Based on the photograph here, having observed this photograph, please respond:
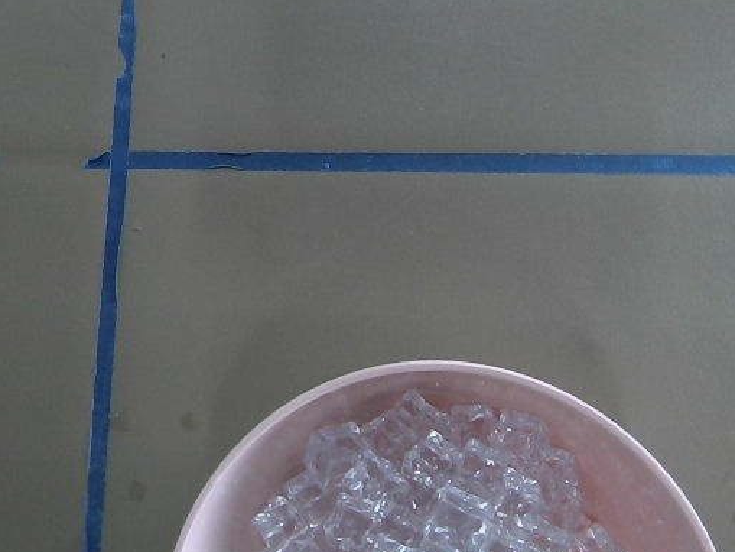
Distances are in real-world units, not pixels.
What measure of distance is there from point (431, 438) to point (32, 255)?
23.5 cm

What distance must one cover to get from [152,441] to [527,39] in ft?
0.945

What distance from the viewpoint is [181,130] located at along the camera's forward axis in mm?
357

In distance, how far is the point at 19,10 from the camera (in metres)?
0.366

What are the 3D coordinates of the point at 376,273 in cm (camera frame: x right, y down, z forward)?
(0.4, -0.1, 34.7)

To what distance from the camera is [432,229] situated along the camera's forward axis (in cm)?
34.6

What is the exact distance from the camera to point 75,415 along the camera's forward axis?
0.355m

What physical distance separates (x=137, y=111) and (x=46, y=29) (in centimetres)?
7.3

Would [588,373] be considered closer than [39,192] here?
Yes

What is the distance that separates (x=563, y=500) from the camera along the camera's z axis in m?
0.298

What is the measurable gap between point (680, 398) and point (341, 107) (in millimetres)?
225

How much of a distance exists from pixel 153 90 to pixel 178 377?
157 millimetres

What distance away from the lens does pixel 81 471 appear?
353 mm

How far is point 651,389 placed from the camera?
0.336 meters

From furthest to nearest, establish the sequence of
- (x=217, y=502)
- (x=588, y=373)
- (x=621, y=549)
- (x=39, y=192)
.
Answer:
(x=39, y=192) > (x=588, y=373) > (x=621, y=549) > (x=217, y=502)

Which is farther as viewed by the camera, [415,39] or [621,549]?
[415,39]

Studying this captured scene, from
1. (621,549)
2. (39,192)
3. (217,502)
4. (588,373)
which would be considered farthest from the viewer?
(39,192)

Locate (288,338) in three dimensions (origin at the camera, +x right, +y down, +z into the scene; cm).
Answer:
(-4.2, 3.3, 34.9)

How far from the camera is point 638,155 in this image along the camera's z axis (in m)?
0.341

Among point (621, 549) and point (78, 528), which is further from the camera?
point (78, 528)

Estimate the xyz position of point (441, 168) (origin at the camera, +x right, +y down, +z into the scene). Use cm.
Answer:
(3.8, -5.6, 34.7)

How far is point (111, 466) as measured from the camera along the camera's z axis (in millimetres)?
352

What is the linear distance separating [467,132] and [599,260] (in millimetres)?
94
